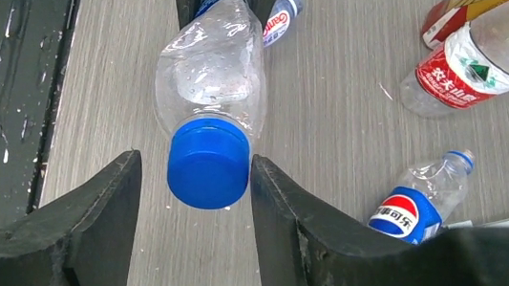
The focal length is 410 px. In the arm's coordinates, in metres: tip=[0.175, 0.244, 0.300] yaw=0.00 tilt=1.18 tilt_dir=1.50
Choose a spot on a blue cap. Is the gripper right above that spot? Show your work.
Blue cap: at (209, 154)
Going straight down, the gripper lands at: (193, 163)
Offset right in the picture ≈ 0.004 m
Offset up in the picture ≈ 0.001 m
Picture right, in the arm's axes = (cos(yaw), sin(yaw)) = (cos(0.00), sin(0.00)) = (1.000, 0.000)
Picture up, in the arm's axes = (-sin(yaw), cos(yaw)) = (0.000, 1.000)
Move = offset right × picture right + offset up × picture up = 0.004 × (1.000, 0.000) + 0.001 × (0.000, 1.000) = (0.004, 0.001) m
Goal = tip + move = (0.175, 0.244) + (0.004, 0.001) = (0.179, 0.245) m
Length of the move = √(0.004² + 0.001²) = 0.004 m
Lined up (within 0.02 m)? 0.004 < 0.02, so yes
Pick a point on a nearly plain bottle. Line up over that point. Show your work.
Nearly plain bottle: at (209, 77)
Going straight down, the gripper lands at: (193, 163)
Offset right in the picture ≈ 0.009 m
Offset up in the picture ≈ 0.039 m
Picture right, in the arm's axes = (cos(yaw), sin(yaw)) = (cos(0.00), sin(0.00)) = (1.000, 0.000)
Picture up, in the arm's axes = (-sin(yaw), cos(yaw)) = (0.000, 1.000)
Move = offset right × picture right + offset up × picture up = 0.009 × (1.000, 0.000) + 0.039 × (0.000, 1.000) = (0.009, 0.039) m
Goal = tip + move = (0.175, 0.244) + (0.009, 0.039) = (0.184, 0.283) m
Length of the move = √(0.009² + 0.039²) = 0.040 m
Lined up to begin with (within 0.02 m)? 0.040 ≥ 0.02, so no
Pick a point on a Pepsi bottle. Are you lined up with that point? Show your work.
Pepsi bottle: at (428, 194)
Going straight down, the gripper lands at: (193, 163)
Offset right in the picture ≈ 0.280 m
Offset up in the picture ≈ 0.020 m (as if seen from straight overhead; perspective puts the point's pixel below the landing spot)
Picture right, in the arm's axes = (cos(yaw), sin(yaw)) = (cos(0.00), sin(0.00)) = (1.000, 0.000)
Picture up, in the arm's axes = (-sin(yaw), cos(yaw)) = (0.000, 1.000)
Move = offset right × picture right + offset up × picture up = 0.280 × (1.000, 0.000) + 0.020 × (0.000, 1.000) = (0.280, 0.020) m
Goal = tip + move = (0.175, 0.244) + (0.280, 0.020) = (0.455, 0.264) m
Length of the move = √(0.280² + 0.020²) = 0.281 m
Lined up (within 0.02 m)? 0.281 ≥ 0.02, so no
